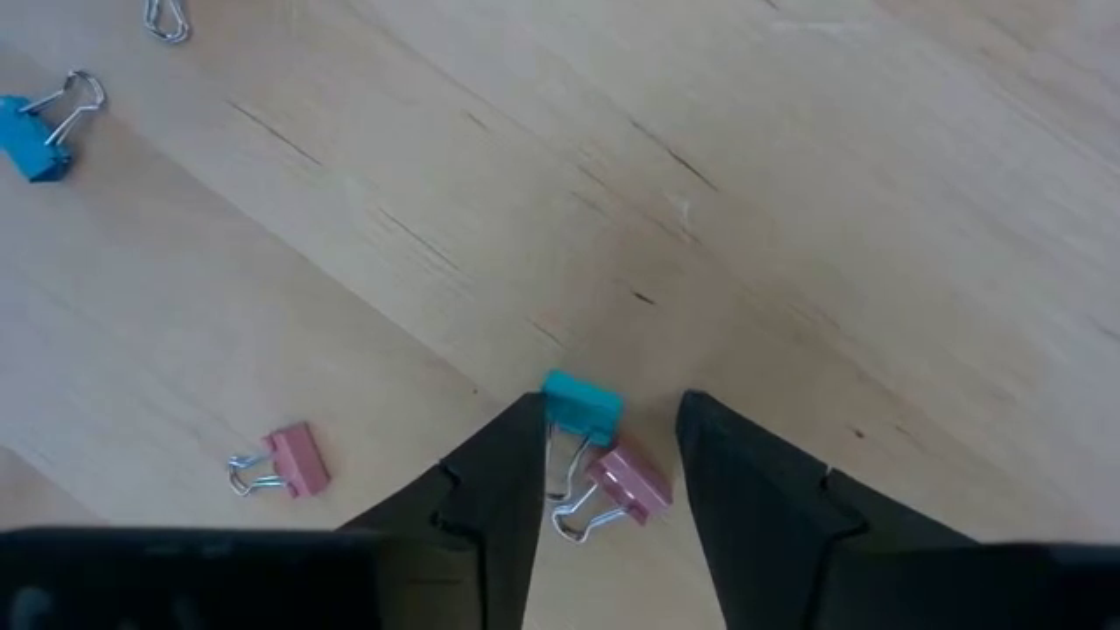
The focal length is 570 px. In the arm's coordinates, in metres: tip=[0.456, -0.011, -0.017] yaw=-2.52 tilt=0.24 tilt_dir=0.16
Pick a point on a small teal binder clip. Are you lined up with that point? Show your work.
Small teal binder clip: pixel (32, 142)
Spot straight below the gripper: (617, 419)
Error right in the picture: about -0.099 m
Error up in the picture: about 0.051 m
Picture right, in the arm's axes = (cos(yaw), sin(yaw)) = (cos(-2.52), sin(-2.52)) = (-0.813, -0.582)
Picture up, in the arm's axes = (-sin(yaw), cos(yaw)) = (0.582, -0.813)
Move = error right * picture right + error up * picture up = -0.099 * (-0.813, -0.582) + 0.051 * (0.582, -0.813) = (0.110, 0.016) m
Goal = tip + move = (0.456, -0.011) + (0.110, 0.016) = (0.566, 0.005) m
Length of the move = sqrt(0.110^2 + 0.016^2) = 0.111 m
Lined up (within 0.02 m)? 0.111 >= 0.02, so no
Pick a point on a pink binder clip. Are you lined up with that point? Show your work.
Pink binder clip: pixel (301, 475)
Spot straight below the gripper: (617, 419)
Error right in the picture: about -0.057 m
Error up in the picture: about -0.009 m
Picture right, in the arm's axes = (cos(yaw), sin(yaw)) = (cos(-2.52), sin(-2.52)) = (-0.813, -0.582)
Picture up, in the arm's axes = (-sin(yaw), cos(yaw)) = (0.582, -0.813)
Move = error right * picture right + error up * picture up = -0.057 * (-0.813, -0.582) + (-0.009) * (0.582, -0.813) = (0.041, 0.040) m
Goal = tip + move = (0.456, -0.011) + (0.041, 0.040) = (0.497, 0.029) m
Length of the move = sqrt(0.041^2 + 0.040^2) = 0.057 m
Lined up (within 0.02 m)? 0.057 >= 0.02, so no
